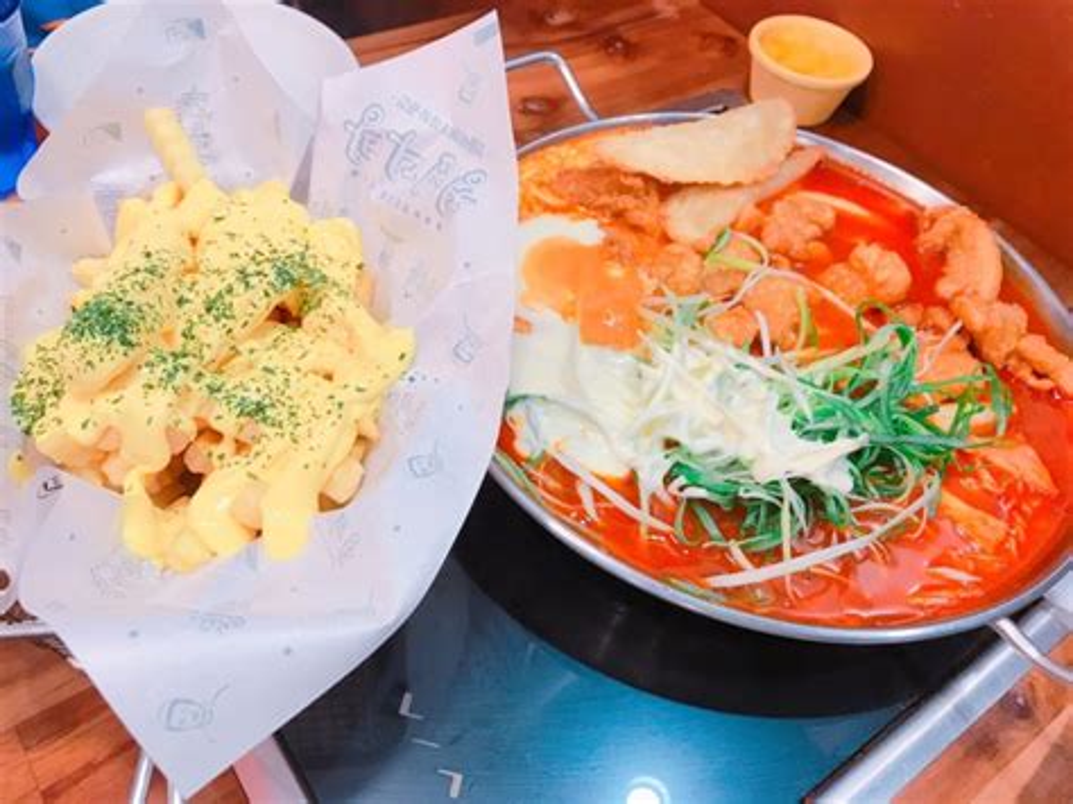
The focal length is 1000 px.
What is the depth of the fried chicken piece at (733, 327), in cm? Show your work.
Edge pixels: (715, 315), (755, 342)
Physical size ≈ 2.1 cm
Size in the image = sqrt((755 - 715)^2 + (342 - 315)^2) = 48 px
Depth = focal length * physical size / size in the image = 1000 * 2.1 / 48 = 43.8 cm
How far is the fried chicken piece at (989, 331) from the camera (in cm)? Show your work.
Edge pixels: (954, 314), (1027, 314)
Physical size ≈ 3.2 cm
Size in the image = 1027 - 954 = 73 px
Depth = focal length * physical size / size in the image = 1000 * 3.2 / 73 = 43.8 cm
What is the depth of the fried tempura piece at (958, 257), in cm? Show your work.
Edge pixels: (953, 205), (953, 300)
Physical size ≈ 4.5 cm
Size in the image = 300 - 205 = 95 px
Depth = focal length * physical size / size in the image = 1000 * 4.5 / 95 = 47.4 cm
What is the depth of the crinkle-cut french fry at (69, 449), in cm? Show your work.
Edge pixels: (40, 436), (97, 462)
Physical size ≈ 2.0 cm
Size in the image = sqrt((97 - 40)^2 + (462 - 436)^2) = 63 px
Depth = focal length * physical size / size in the image = 1000 * 2.0 / 63 = 31.7 cm
